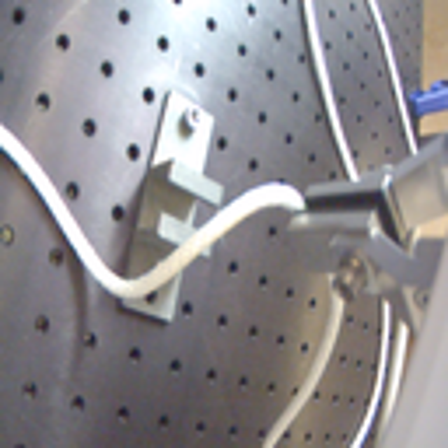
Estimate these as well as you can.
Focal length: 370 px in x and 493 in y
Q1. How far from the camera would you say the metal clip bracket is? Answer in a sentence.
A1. The photo places the metal clip bracket at a depth of 0.188 m.

